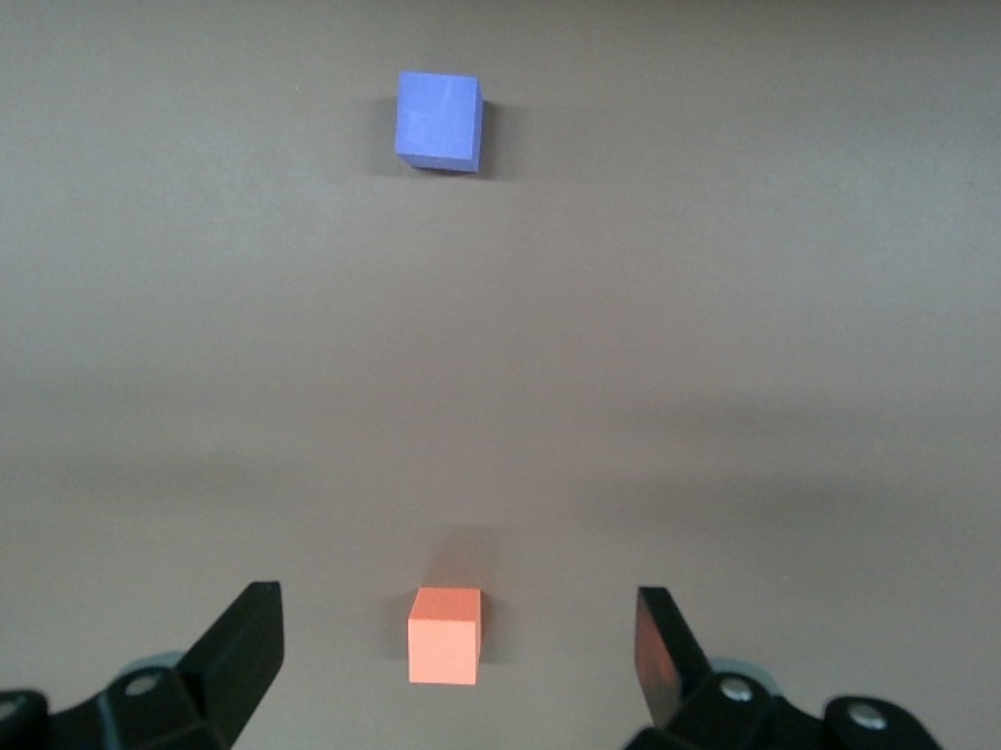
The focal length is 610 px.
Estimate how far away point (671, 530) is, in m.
0.571
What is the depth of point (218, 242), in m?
0.531
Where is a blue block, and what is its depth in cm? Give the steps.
Location: (440, 108)
Edge pixels: (398, 119), (481, 124)
Size in pixels = √((481 - 398)² + (124 - 119)²) = 83 px
Real size ≈ 6.2 cm
Depth = focal length × real size / size in pixels = 610 × 6.2 / 83 = 45.6 cm
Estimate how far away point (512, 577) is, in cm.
58.4
